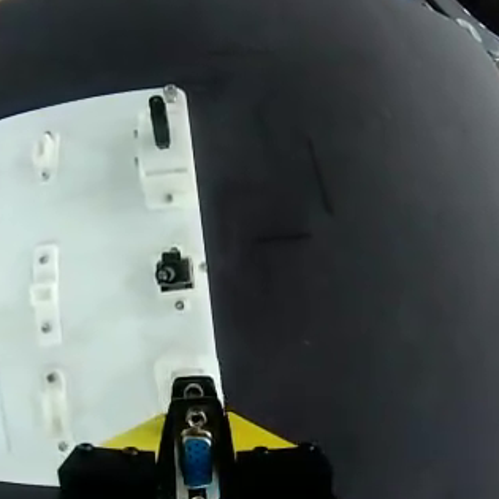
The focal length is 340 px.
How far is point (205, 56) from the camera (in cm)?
21.3
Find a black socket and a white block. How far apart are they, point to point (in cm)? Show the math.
Black socket: at (175, 270), depth: about 16.4 cm
White block: at (168, 176), depth: about 17.3 cm
Gap across the image: about 5.2 cm
Depth gap = 17.3 - 16.4 = 0.9 cm
Total distance = sqrt(gap across the image^2 + depth gap^2) = sqrt(5.2^2 + 0.9^2) = 5.3 cm
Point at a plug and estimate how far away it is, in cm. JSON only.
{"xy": [195, 471], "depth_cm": 9.4}
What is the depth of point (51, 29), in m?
0.208
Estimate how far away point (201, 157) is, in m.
0.203
